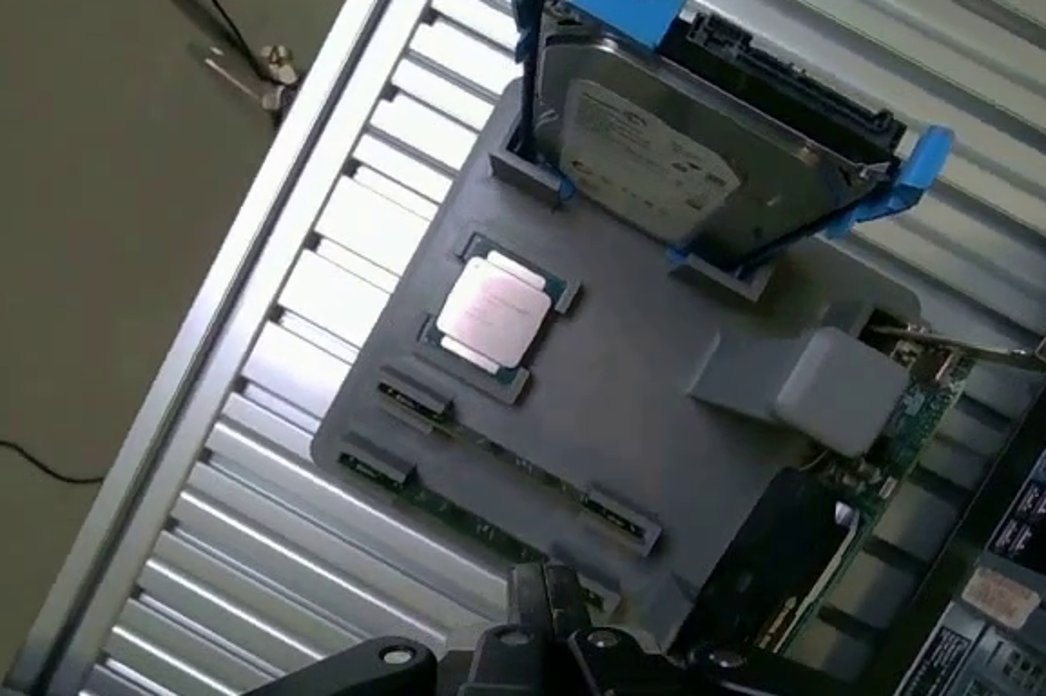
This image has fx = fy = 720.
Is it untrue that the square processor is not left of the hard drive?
yes
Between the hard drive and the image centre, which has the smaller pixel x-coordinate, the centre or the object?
the centre
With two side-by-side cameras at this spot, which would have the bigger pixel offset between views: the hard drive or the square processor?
the hard drive
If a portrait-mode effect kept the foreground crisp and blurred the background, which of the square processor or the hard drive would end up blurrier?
the square processor
